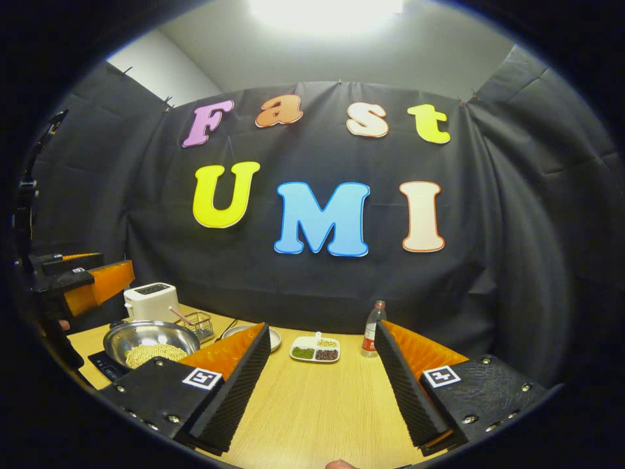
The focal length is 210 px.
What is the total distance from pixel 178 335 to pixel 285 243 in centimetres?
52.6

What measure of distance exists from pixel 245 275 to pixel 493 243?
39.48 inches

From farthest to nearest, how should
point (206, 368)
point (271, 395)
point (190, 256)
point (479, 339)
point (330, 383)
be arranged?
point (190, 256) > point (479, 339) > point (330, 383) > point (271, 395) > point (206, 368)

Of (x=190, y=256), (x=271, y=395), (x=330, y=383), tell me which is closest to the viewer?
(x=271, y=395)

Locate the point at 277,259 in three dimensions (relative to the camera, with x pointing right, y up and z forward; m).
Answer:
(-0.135, -0.107, 0.778)

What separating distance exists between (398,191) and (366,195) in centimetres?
12.4

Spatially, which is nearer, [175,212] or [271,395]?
[271,395]

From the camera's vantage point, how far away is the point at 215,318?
763mm

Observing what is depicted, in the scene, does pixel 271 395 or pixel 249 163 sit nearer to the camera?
pixel 271 395

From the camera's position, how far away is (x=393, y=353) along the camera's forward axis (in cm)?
9.2

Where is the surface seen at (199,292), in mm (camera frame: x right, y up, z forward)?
(-515, -291, 816)

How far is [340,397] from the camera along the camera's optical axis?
1.157ft

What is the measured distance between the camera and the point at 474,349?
20.38 inches

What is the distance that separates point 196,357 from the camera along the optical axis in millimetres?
81

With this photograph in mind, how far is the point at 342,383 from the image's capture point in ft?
1.349

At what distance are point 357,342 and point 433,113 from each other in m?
1.162

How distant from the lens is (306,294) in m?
0.756

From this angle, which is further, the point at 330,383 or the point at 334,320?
the point at 334,320

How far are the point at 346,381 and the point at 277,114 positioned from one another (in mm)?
1168

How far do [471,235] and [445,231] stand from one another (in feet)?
0.382

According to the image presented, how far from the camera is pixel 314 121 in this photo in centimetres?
78.3

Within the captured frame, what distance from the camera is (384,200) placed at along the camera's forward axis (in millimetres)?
728

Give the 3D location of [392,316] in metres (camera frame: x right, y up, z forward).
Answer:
(0.304, -0.355, 0.695)
